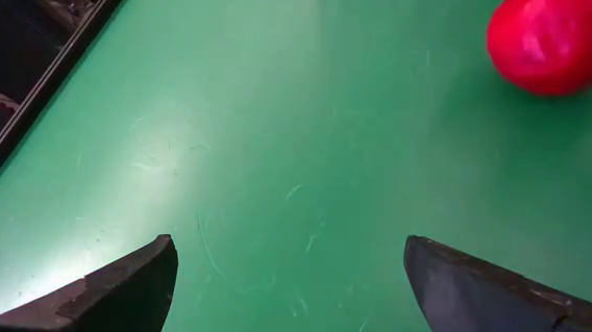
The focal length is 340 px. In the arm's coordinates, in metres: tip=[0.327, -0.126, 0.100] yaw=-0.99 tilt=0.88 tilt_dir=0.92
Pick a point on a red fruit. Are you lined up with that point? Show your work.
Red fruit: at (541, 29)
Going straight down, the gripper lands at: (347, 299)
Gap right in the image ~ 0.114 m
Gap up in the image ~ 0.110 m
Image right, in the arm's axes = (cos(yaw), sin(yaw)) = (cos(-0.99), sin(-0.99)) = (0.549, -0.836)
Image up, in the arm's axes = (-sin(yaw), cos(yaw)) = (0.836, 0.549)
Move = gap right * image right + gap up * image up = 0.114 * (0.549, -0.836) + 0.110 * (0.836, 0.549) = (0.155, -0.035) m
Target = tip + move = (0.327, -0.126) + (0.155, -0.035) = (0.482, -0.161) m
Length of the move = sqrt(0.155**2 + (-0.035)**2) = 0.159 m
Lined up (within 0.02 m)? 0.159 >= 0.02, so no
